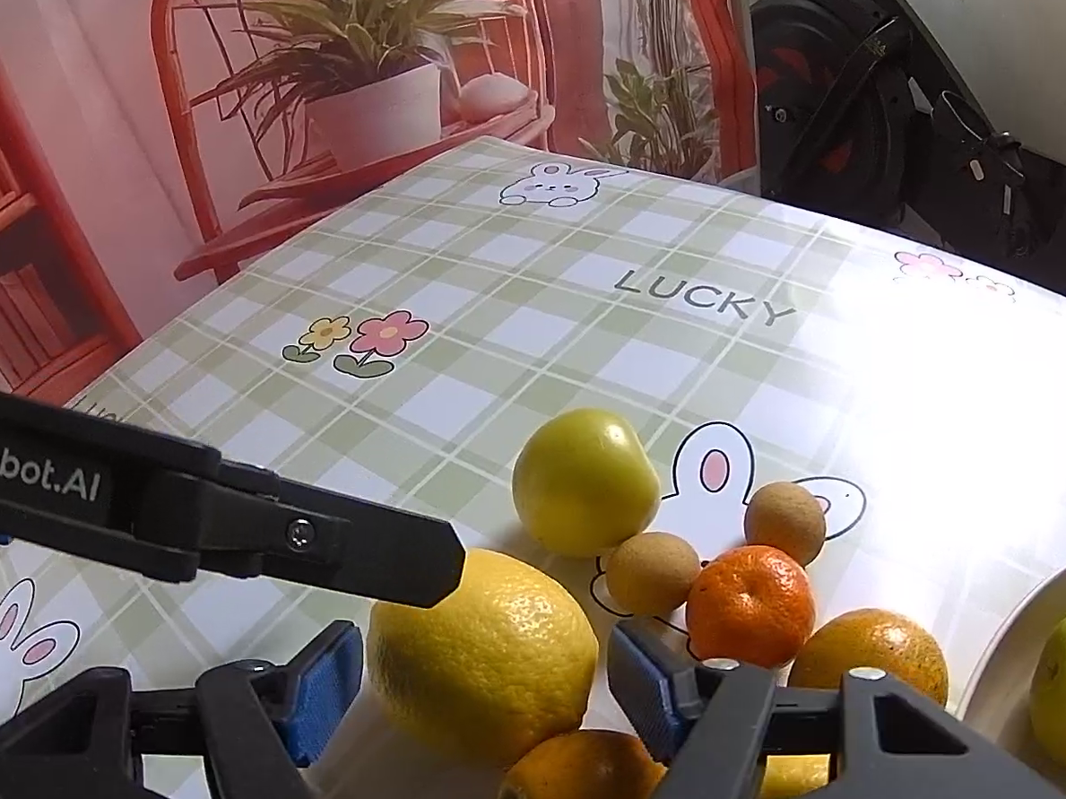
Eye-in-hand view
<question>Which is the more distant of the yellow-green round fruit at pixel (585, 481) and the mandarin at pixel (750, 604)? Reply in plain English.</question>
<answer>Seen from the camera, of the yellow-green round fruit at pixel (585, 481) and the mandarin at pixel (750, 604) the further one is the yellow-green round fruit.</answer>
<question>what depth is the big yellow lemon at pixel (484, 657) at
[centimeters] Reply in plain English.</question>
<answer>Measured from the camera, the big yellow lemon at pixel (484, 657) is 15.1 centimeters away.</answer>
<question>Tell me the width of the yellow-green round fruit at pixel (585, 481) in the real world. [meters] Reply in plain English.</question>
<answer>The real-world width of the yellow-green round fruit at pixel (585, 481) is close to 0.045 meters.</answer>
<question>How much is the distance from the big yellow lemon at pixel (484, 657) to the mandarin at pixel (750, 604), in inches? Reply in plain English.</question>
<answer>The distance from the big yellow lemon at pixel (484, 657) to the mandarin at pixel (750, 604) is 2.9 inches.</answer>
